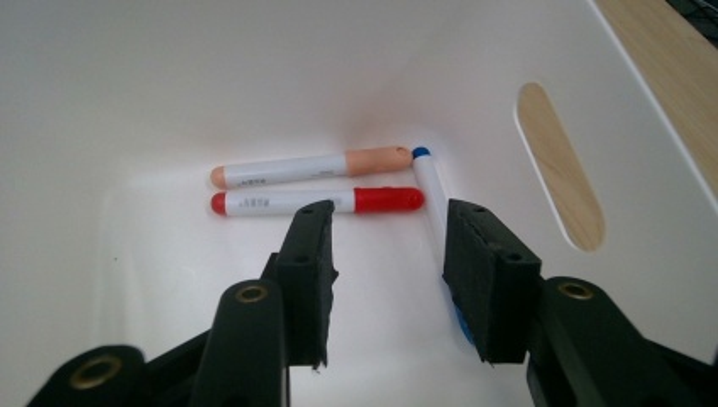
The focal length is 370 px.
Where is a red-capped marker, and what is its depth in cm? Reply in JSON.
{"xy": [359, 199], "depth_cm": 23.8}
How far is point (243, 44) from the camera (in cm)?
18.2
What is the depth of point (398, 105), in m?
0.242
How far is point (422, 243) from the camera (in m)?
0.241
